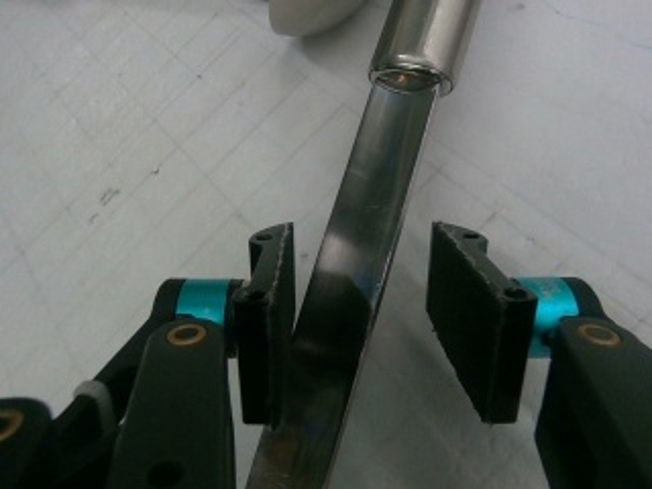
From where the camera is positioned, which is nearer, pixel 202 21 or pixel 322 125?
pixel 322 125

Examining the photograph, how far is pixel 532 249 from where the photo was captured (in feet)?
0.351

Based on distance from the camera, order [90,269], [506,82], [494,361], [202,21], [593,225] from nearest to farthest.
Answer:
[494,361] < [593,225] < [506,82] < [90,269] < [202,21]

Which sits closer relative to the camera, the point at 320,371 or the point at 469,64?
the point at 320,371

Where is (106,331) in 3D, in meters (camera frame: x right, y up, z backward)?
(-0.070, -0.028, -0.139)

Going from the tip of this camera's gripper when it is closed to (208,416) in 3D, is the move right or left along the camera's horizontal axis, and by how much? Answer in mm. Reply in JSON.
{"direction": "left", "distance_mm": 21}

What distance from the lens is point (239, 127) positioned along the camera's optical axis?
0.151m

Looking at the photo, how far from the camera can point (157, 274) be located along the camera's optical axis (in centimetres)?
14.0

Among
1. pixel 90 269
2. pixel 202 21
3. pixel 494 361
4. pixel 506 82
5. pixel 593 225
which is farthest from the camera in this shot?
pixel 202 21

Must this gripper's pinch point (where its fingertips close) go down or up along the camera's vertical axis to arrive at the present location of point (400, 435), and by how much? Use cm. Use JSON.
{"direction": "down", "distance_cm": 3.8}

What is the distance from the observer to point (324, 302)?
0.088m

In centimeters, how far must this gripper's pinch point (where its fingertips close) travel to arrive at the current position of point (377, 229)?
2.6

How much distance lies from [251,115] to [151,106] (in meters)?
0.047

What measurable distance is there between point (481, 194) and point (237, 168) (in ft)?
0.251

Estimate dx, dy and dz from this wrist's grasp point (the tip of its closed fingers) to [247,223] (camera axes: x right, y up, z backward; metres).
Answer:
(-0.031, 0.013, -0.024)

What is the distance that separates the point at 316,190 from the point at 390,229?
0.048 meters

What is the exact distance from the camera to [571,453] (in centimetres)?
6.3

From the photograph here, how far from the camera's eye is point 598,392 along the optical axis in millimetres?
55

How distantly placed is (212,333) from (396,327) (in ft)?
0.186

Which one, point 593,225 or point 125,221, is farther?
point 125,221

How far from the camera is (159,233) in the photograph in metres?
0.146

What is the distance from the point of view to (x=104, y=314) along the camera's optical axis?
0.142m

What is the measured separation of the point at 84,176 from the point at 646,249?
18.0 cm

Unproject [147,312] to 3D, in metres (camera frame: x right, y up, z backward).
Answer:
(-0.055, -0.021, -0.136)

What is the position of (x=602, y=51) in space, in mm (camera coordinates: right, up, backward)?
(74, 52, -119)

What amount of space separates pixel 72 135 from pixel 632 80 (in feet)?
0.636

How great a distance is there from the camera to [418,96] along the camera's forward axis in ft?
0.342
